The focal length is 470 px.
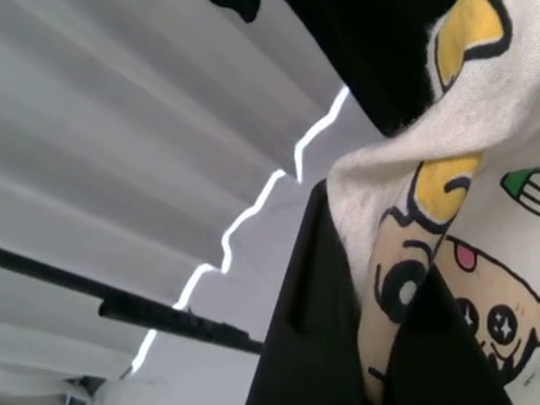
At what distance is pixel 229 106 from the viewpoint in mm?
1445

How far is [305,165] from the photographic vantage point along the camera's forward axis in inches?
64.27

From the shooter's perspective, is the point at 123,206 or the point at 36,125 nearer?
the point at 36,125

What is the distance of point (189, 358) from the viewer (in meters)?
1.598

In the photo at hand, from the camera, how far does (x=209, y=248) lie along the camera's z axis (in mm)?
1667

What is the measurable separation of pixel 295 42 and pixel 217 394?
112.0 centimetres

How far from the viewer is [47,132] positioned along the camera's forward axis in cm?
123.5

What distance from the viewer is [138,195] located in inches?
57.73

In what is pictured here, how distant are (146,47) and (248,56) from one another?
0.299m

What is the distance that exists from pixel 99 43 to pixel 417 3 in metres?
0.844

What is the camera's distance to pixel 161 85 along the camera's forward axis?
131.3cm

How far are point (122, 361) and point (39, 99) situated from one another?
3.236 ft

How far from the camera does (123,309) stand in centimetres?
68.8

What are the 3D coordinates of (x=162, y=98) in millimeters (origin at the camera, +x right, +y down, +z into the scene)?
(-297, -293, 1336)

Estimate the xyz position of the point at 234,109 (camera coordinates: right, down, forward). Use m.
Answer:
(-0.107, -0.288, 1.459)

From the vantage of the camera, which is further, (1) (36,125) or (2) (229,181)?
(2) (229,181)

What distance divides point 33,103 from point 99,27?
0.805 ft

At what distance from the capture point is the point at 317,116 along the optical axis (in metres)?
1.622

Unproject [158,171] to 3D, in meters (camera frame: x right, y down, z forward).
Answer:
(-0.335, -0.096, 1.454)

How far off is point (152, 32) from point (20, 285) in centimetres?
82.0

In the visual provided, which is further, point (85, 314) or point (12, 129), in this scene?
point (85, 314)
